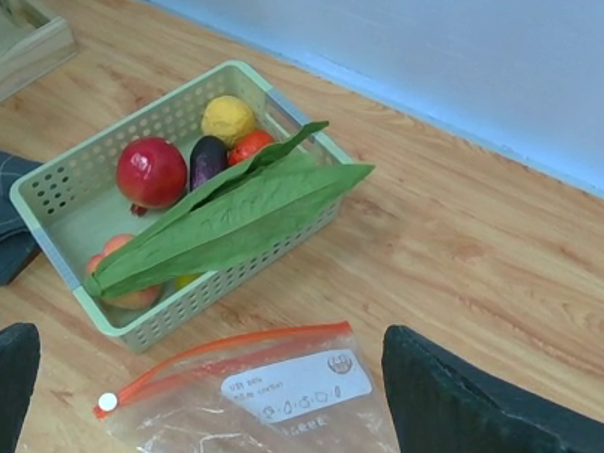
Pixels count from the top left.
I want to know how far the surface at (450, 124) is from the camera. Answer in a sentence. That's 74.7 cm.
For this photo, is the surface at (470, 399) or the surface at (349, 256) closer to the camera? Answer in a sentence. The surface at (470, 399) is nearer the lens.
Which is closest to the camera between the surface at (326, 233) and the surface at (495, 440)? Tell me briefly. The surface at (495, 440), I think.
Give me the range from the camera to the surface at (404, 3). Tell me briefly. Estimated at 66.8 cm.
Range to the surface at (509, 91)? Answer in a sentence. The surface at (509, 91) sits about 68.4 cm away.
I need the actual distance from the surface at (326, 233) to the surface at (470, 399), not the on-screen one. Answer in a sentence. The distance is about 55.4 cm.
